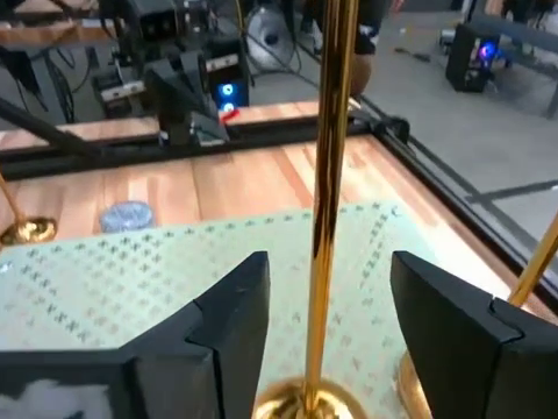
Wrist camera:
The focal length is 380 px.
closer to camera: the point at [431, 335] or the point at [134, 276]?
The point at [431, 335]
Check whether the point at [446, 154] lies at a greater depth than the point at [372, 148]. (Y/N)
Y
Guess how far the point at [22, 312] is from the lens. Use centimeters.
24.6 centimetres
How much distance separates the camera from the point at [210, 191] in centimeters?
59.1 centimetres
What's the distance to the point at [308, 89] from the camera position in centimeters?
323.1 centimetres
